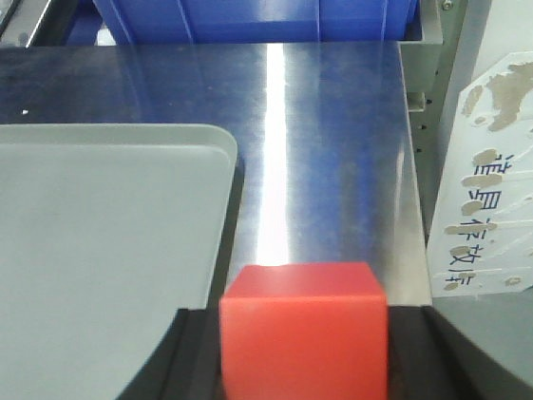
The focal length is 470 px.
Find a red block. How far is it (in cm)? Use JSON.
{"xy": [304, 371], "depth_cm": 9.4}
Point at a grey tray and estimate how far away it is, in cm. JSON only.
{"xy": [115, 137], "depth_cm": 38.7}
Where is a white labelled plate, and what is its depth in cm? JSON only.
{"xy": [512, 181], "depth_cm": 87.4}
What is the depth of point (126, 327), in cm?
29.2
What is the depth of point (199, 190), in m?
0.359
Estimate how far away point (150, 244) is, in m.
0.328
